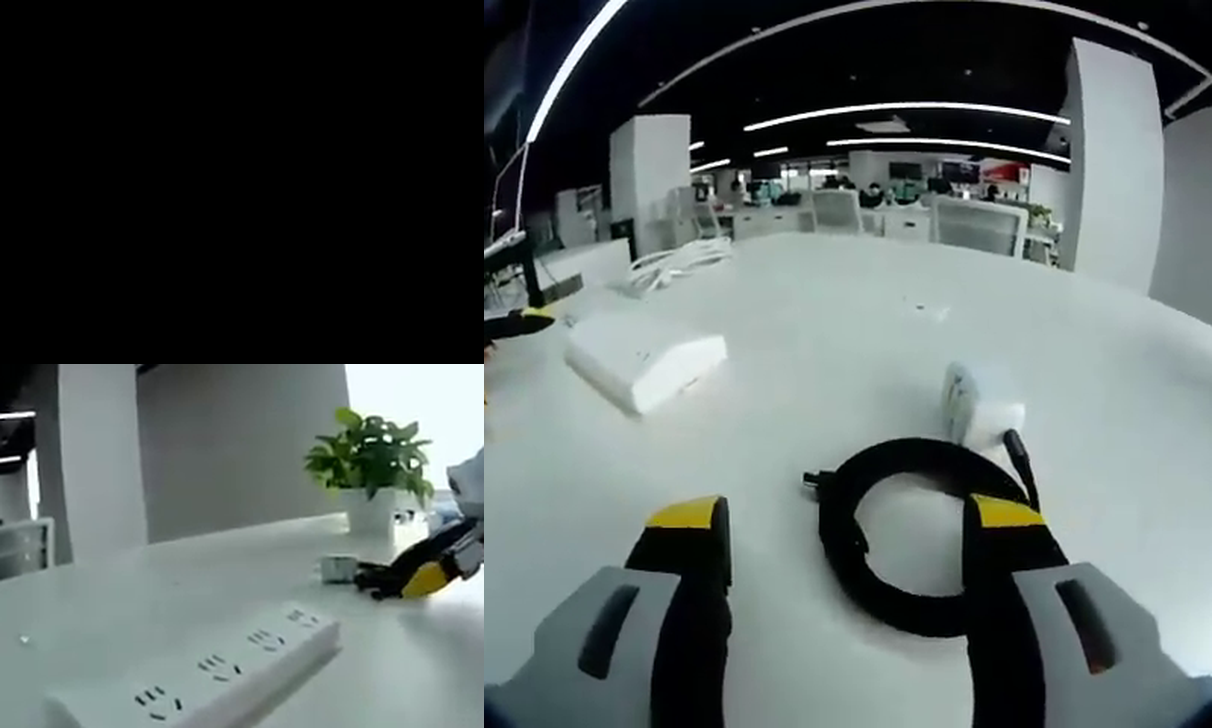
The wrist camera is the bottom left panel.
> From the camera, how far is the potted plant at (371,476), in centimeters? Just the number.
87.7
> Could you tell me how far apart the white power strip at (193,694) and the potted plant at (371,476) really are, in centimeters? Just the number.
83.1
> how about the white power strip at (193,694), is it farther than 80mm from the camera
yes
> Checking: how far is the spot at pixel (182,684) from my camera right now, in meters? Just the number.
0.178
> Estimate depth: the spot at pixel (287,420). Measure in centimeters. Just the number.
263.7
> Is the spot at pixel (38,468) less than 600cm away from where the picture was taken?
yes
